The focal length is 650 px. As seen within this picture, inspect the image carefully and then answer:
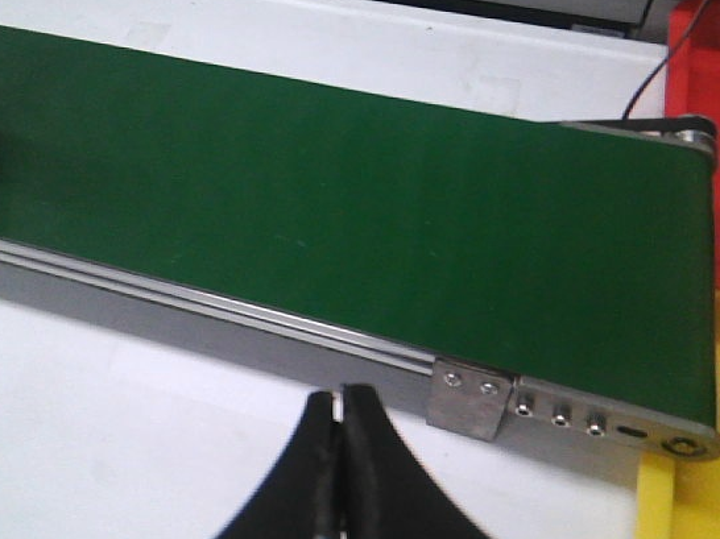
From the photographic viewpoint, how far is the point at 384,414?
10.2 centimetres

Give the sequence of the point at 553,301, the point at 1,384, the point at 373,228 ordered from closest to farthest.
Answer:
the point at 553,301, the point at 373,228, the point at 1,384

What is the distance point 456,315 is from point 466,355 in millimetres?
19

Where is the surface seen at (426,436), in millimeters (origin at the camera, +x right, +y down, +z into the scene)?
(33, 84, 328)

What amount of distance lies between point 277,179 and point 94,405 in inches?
6.03

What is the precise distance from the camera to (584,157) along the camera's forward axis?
33.6 centimetres

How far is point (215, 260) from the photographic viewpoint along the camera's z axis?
0.303 meters

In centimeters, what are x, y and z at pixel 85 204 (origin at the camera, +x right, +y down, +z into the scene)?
(-13.9, -3.3, 32.4)

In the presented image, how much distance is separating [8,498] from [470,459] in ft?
0.740

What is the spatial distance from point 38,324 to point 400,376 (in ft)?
0.682

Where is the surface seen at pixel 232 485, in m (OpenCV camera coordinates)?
(-0.062, 0.105, 0.316)

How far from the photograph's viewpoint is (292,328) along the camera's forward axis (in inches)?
11.49

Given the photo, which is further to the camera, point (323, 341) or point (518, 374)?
point (323, 341)

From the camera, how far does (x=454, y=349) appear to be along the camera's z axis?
27.7 centimetres

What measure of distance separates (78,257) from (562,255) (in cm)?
22.7

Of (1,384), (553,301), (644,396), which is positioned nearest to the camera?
(644,396)

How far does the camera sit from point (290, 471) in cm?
8.5

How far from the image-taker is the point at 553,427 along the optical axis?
330 mm

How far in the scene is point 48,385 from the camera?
34.7cm

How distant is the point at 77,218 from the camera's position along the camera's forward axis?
0.319 meters

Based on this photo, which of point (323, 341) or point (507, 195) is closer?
point (323, 341)

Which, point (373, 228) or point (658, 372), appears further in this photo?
point (373, 228)

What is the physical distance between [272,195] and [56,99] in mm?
151
